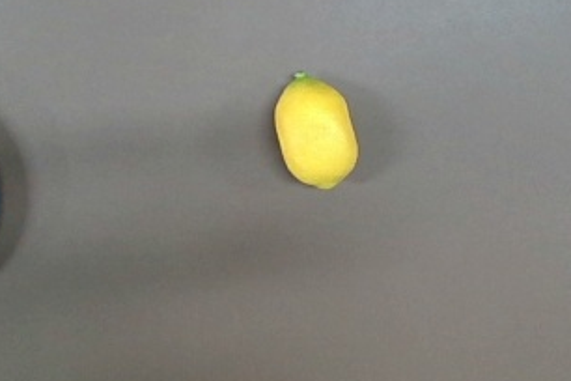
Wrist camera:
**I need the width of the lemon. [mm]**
around 57 millimeters

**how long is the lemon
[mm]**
around 93 millimeters

